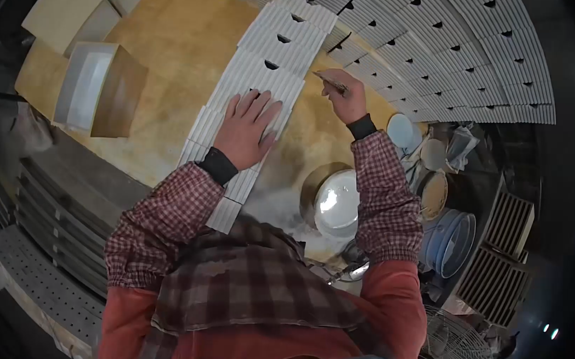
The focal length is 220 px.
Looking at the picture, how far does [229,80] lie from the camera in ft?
1.104

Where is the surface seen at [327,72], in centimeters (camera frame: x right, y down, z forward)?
(6.9, -17.8, 32.9)

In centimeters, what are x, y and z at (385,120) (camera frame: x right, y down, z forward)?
(36.1, -21.1, 71.7)

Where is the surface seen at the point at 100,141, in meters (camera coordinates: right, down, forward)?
(-0.499, -0.094, 0.413)

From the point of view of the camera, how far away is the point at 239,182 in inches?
14.48

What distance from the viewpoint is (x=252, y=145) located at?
334 millimetres

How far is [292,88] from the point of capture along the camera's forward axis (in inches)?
14.39

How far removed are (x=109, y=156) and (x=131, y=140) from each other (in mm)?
82

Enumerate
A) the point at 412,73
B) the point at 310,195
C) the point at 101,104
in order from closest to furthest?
the point at 101,104, the point at 412,73, the point at 310,195

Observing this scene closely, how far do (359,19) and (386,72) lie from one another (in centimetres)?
17.3

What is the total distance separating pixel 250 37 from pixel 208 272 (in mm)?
391

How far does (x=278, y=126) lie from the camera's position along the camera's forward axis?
0.368 metres

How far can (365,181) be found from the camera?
0.353 m

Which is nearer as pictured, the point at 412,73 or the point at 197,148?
the point at 197,148

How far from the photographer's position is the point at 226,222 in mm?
372

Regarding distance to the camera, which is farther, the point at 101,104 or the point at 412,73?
the point at 412,73

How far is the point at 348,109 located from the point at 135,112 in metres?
0.518

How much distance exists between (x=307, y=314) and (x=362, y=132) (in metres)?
0.296

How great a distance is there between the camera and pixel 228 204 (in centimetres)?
36.9

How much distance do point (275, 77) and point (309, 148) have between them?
26.9cm

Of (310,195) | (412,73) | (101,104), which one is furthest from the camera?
(310,195)

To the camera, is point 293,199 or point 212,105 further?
point 293,199

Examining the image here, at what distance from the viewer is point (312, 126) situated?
0.594 metres
